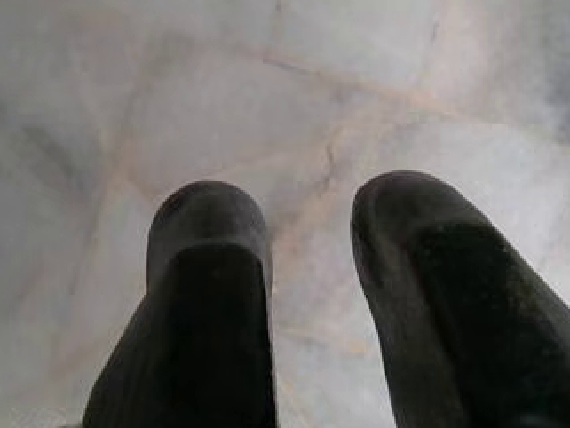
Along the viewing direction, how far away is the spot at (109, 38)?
0.674 m
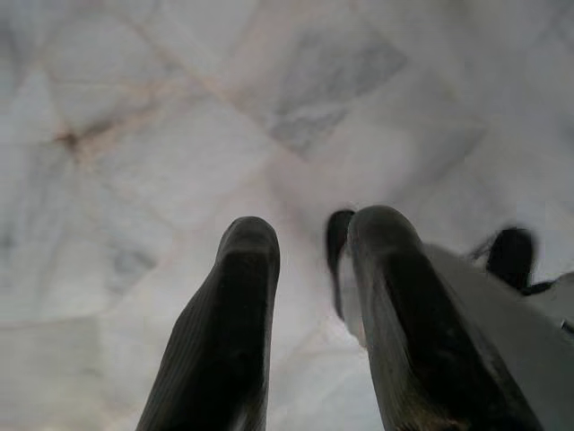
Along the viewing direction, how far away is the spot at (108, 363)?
0.658 m
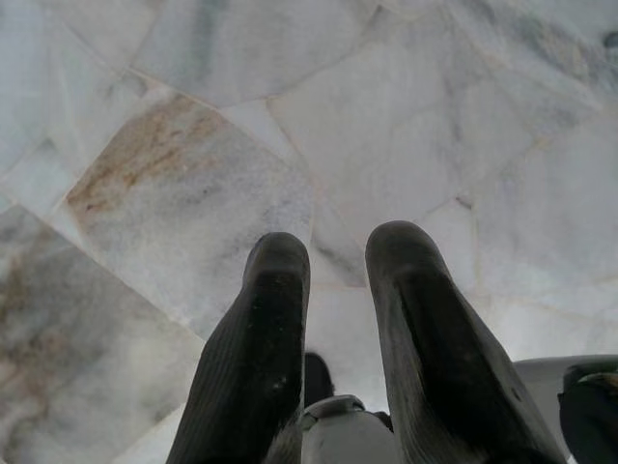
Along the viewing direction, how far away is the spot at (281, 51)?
0.682 m
